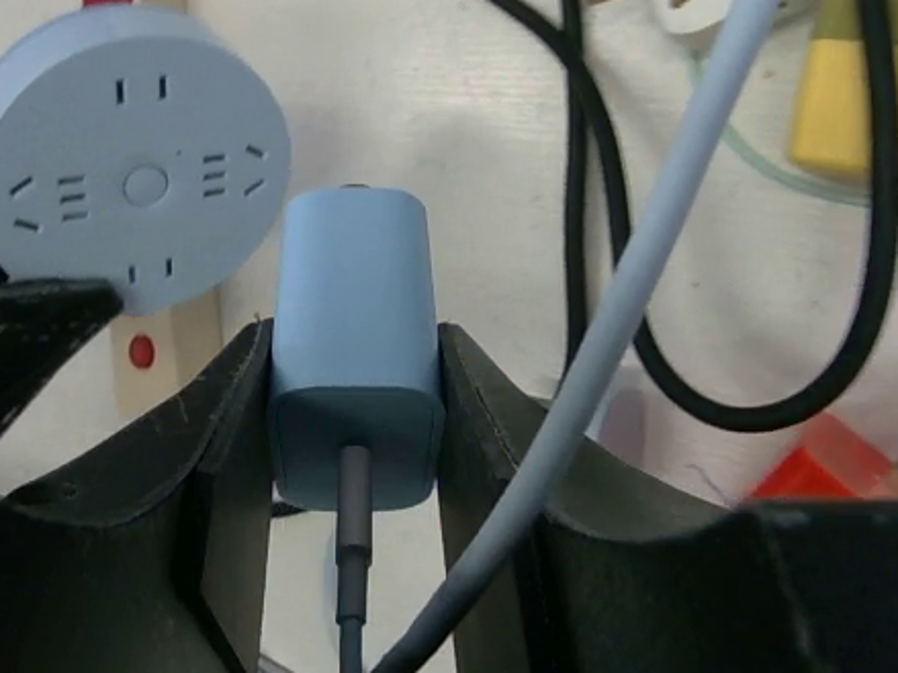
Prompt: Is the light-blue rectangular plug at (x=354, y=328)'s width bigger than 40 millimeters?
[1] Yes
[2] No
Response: 2

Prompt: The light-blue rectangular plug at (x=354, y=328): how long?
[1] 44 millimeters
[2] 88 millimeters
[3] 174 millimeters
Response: 1

